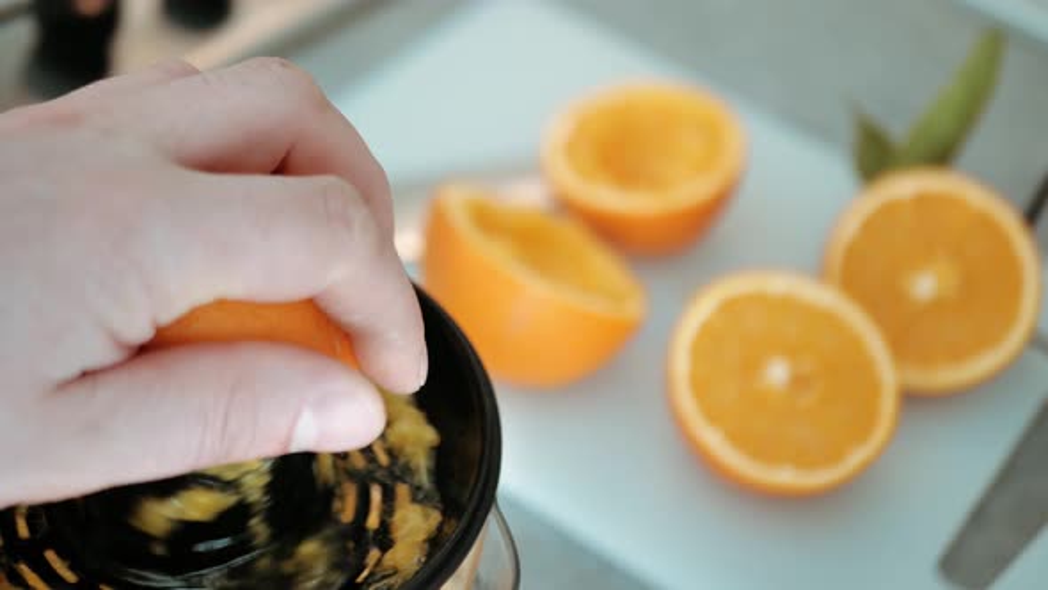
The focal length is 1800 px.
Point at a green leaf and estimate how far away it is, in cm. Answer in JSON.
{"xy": [956, 107], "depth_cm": 63.2}
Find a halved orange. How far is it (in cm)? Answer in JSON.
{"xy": [782, 382], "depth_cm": 56.8}
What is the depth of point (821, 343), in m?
0.576
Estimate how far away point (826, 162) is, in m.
0.691
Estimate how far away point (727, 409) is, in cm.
56.3
